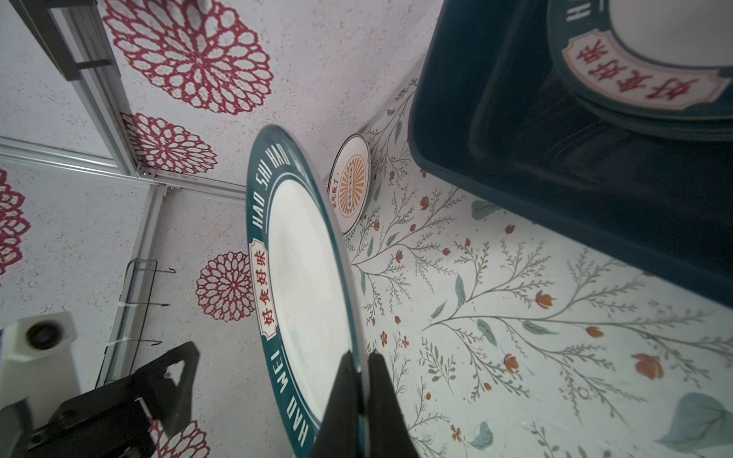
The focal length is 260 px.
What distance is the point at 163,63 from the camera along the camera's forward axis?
387 mm

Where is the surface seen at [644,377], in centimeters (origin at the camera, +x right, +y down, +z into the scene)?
(15.0, 7.8, 13.7)

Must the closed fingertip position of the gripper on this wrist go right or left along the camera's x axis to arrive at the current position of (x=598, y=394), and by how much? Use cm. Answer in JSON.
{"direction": "right", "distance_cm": 14.0}

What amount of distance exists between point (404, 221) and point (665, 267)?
0.25m

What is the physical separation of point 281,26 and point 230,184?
479 mm

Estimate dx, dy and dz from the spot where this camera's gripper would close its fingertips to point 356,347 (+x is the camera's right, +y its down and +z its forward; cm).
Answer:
(-0.1, -1.5, -1.7)

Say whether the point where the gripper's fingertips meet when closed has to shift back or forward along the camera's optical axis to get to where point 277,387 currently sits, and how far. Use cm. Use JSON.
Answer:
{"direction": "forward", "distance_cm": 9.4}

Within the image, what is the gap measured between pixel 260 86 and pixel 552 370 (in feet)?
1.65

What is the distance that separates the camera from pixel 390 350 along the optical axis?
32.4 cm

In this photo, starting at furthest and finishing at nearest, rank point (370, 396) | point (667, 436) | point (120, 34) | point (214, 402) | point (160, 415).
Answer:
point (214, 402)
point (120, 34)
point (160, 415)
point (667, 436)
point (370, 396)

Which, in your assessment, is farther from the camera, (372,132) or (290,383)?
(372,132)

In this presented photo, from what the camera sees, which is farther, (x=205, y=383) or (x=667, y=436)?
(x=205, y=383)

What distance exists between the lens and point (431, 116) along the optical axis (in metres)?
0.23

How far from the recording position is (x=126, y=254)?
584 mm

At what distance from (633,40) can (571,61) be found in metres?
0.03

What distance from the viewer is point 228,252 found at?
2.277 feet

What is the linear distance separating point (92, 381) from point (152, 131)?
0.48 metres

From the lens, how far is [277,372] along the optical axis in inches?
7.57

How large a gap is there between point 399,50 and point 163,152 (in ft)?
1.82

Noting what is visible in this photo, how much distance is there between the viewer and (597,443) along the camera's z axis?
0.15m

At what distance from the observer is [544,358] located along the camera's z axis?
7.01 inches

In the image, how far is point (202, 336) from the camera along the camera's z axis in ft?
2.02

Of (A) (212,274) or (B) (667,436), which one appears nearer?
(B) (667,436)

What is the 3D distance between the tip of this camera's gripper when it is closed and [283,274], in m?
0.11

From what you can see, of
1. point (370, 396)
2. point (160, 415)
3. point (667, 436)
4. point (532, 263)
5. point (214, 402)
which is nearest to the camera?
point (370, 396)

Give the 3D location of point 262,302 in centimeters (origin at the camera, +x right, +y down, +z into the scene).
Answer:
(-8.5, 6.3, 21.4)

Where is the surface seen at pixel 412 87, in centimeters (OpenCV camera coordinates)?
(6.8, -17.8, 36.0)
